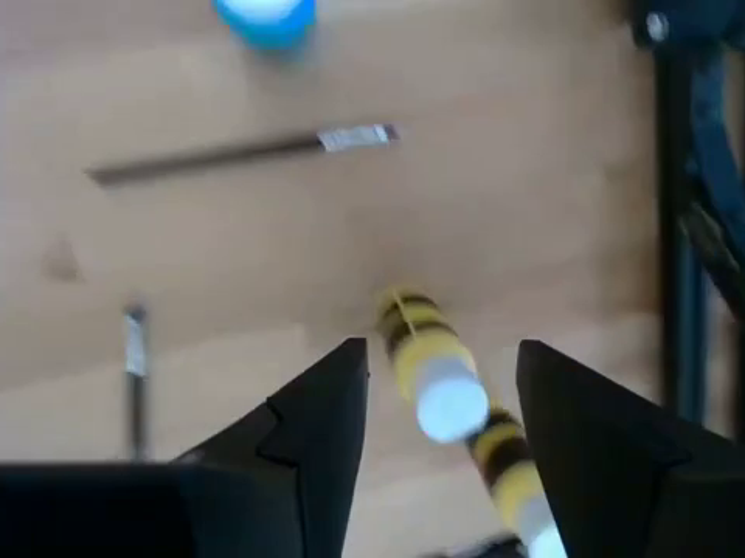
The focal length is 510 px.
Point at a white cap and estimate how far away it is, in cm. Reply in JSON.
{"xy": [450, 394], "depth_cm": 18.6}
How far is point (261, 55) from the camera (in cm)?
22.9
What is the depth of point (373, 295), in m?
0.27
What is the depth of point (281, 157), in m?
0.24
